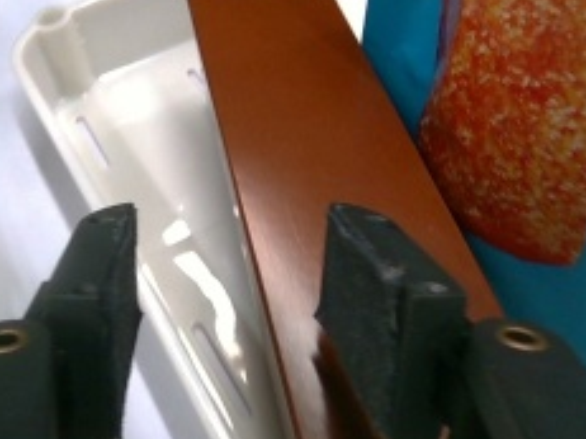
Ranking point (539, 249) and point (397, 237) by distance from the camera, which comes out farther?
point (539, 249)
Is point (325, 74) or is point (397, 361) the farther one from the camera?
point (325, 74)
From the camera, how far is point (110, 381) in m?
0.072
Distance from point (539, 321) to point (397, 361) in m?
0.104
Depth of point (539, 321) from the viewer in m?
0.166
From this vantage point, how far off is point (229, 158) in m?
0.151
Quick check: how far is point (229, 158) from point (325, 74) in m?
0.044
